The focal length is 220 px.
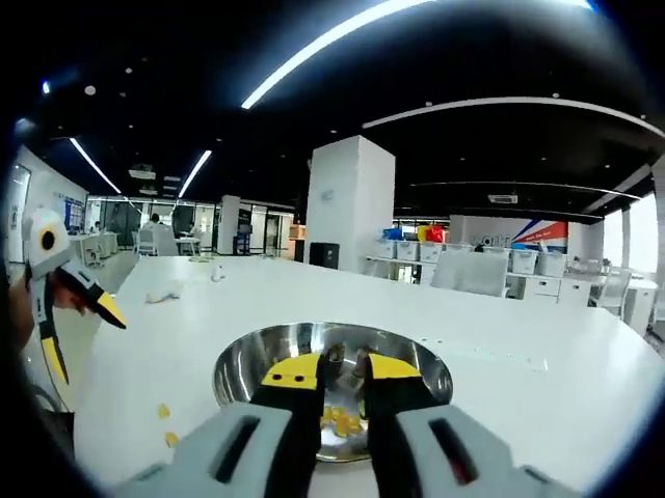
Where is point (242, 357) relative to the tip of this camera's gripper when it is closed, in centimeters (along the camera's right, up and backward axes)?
(-10.9, -4.9, -5.1)

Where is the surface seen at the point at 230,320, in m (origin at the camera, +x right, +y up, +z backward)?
(-0.257, -0.159, -0.434)

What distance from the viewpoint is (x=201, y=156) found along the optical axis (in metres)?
3.68

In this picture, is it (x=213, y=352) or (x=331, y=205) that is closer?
(x=213, y=352)

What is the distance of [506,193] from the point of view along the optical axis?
457.6 centimetres

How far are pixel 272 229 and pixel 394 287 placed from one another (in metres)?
5.15

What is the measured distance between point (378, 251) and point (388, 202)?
3.481ft

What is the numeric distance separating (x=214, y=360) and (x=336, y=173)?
3.23 meters

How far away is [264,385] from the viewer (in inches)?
2.68

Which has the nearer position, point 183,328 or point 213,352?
point 213,352

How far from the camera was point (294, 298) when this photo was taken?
2.231 ft

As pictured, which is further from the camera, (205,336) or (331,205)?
(331,205)

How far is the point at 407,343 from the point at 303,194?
4.10 meters

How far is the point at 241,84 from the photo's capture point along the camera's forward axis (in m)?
1.89

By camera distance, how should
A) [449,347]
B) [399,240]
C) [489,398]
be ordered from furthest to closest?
[399,240] → [449,347] → [489,398]

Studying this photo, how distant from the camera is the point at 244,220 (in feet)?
19.13

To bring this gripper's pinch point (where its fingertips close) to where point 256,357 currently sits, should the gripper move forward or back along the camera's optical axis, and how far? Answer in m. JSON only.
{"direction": "forward", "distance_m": 0.065}

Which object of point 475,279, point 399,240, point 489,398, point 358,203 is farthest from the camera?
point 358,203

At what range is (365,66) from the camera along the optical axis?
5.619 feet

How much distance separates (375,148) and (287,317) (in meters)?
3.34

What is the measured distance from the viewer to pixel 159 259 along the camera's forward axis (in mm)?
1117

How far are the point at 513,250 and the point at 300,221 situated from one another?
3.43m

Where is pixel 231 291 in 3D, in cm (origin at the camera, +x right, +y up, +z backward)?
(-38.6, -14.1, -67.9)

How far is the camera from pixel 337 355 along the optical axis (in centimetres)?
22.6

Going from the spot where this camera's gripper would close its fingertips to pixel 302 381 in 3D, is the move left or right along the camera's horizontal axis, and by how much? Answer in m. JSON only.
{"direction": "left", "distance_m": 0.027}

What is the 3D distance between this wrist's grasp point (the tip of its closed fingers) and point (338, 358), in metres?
0.12

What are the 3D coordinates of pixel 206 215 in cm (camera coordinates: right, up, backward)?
(-434.6, 111.7, -593.2)
